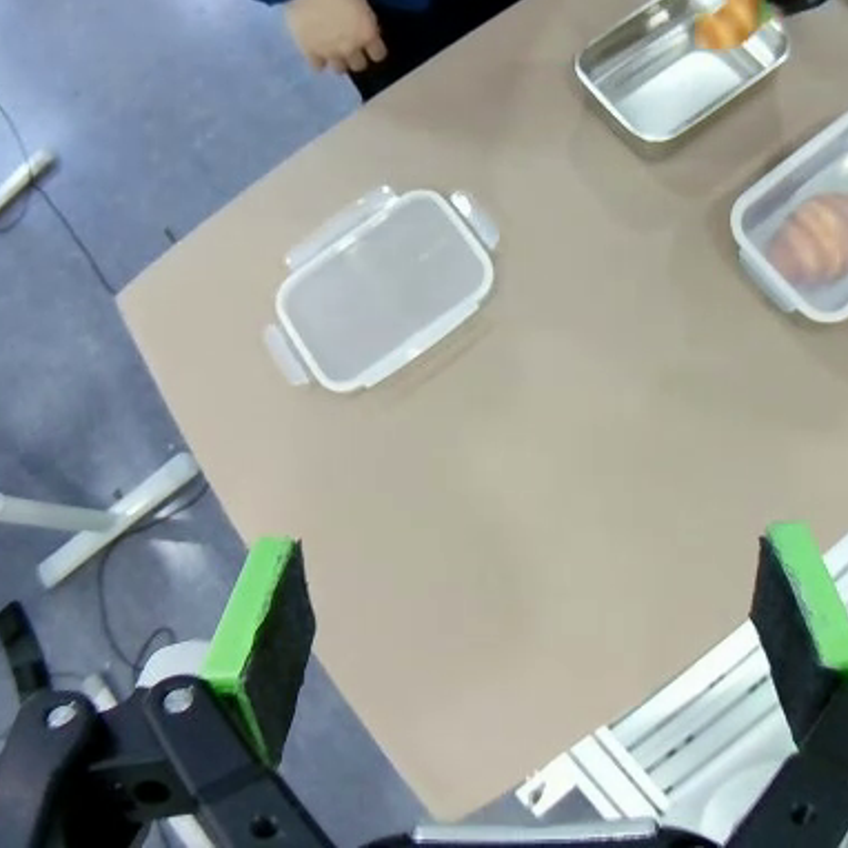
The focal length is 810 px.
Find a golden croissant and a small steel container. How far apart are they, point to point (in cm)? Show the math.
Golden croissant: at (833, 231), depth ≈ 64.5 cm
Small steel container: at (647, 72), depth ≈ 75.8 cm
Offset across the image ≈ 22.1 cm
Depth offset = 75.8 - 64.5 = 11.3 cm
Distance = sqrt(offset across the image^2 + depth offset^2) = sqrt(22.1^2 + 11.3^2) = 24.8 cm
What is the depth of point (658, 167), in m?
0.727
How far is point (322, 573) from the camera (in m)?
0.655
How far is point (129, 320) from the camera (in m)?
0.742
